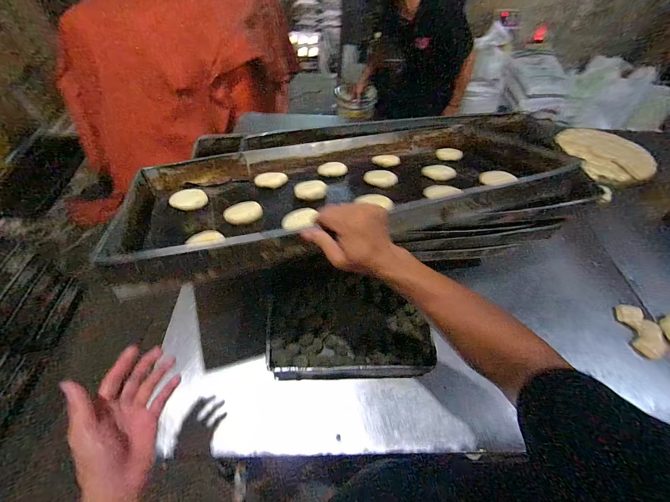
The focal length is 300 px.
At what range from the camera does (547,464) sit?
1.482 ft

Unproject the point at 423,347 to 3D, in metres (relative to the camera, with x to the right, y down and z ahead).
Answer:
(0.192, 0.211, 0.643)

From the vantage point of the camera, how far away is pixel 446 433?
59.3cm

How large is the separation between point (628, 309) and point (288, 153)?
947mm

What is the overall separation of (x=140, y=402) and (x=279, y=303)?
334 mm

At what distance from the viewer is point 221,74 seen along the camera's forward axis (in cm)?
155.2

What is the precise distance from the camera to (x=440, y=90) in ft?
5.315

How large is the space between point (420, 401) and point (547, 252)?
1.637 feet

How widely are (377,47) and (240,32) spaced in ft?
3.010

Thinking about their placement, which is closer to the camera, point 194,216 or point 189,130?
point 194,216

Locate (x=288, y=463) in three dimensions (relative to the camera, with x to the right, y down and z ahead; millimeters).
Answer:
(-87, 404, 560)

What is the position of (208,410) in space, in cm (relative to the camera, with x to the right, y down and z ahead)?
(-25.7, 32.4, 60.0)

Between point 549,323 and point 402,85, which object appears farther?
point 402,85

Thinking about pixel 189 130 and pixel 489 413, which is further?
pixel 189 130

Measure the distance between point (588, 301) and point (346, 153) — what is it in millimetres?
713

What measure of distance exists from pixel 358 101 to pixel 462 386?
2147 mm

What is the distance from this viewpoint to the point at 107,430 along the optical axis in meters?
0.336

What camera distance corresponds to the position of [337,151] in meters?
0.746

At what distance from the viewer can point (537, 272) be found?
0.771 meters

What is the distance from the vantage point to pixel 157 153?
5.731 ft

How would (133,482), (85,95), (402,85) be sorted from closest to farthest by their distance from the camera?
(133,482) → (85,95) → (402,85)

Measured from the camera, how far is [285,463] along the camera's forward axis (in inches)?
22.00

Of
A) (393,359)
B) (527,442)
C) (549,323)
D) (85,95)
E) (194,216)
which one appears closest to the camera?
(527,442)
